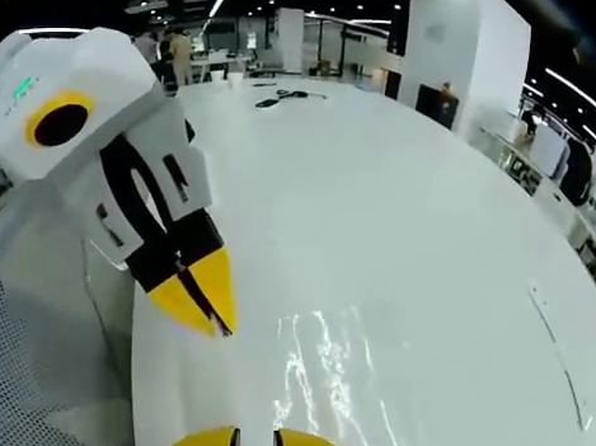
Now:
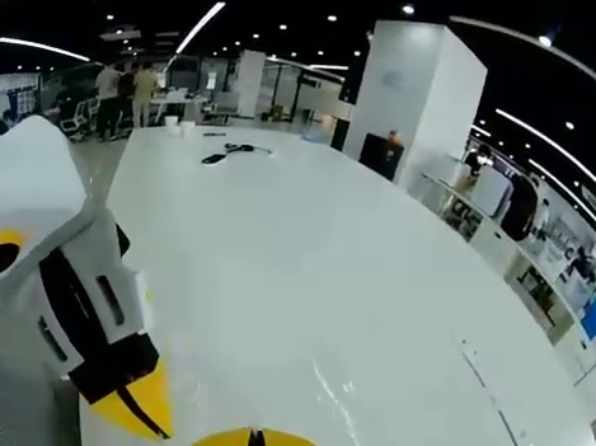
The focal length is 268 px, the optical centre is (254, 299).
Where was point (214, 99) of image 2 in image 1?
[257, 57]
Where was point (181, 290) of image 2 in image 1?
[245, 222]
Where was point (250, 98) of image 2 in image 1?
[295, 54]
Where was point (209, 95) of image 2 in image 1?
[251, 54]
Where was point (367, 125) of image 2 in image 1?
[419, 76]
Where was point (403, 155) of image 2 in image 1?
[459, 108]
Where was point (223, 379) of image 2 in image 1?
[293, 310]
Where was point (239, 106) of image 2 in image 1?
[285, 62]
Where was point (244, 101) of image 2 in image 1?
[289, 57]
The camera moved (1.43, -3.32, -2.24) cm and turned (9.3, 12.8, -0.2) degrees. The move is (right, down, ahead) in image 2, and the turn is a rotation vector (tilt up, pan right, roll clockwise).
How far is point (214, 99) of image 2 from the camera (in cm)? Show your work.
Same point in image 1: (257, 57)
Lens distortion: too large to triangulate
Depth ≈ 476.1 cm
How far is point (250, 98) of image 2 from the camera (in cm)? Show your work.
Same point in image 1: (295, 54)
Lens distortion: too large to triangulate
Depth ≈ 495.4 cm
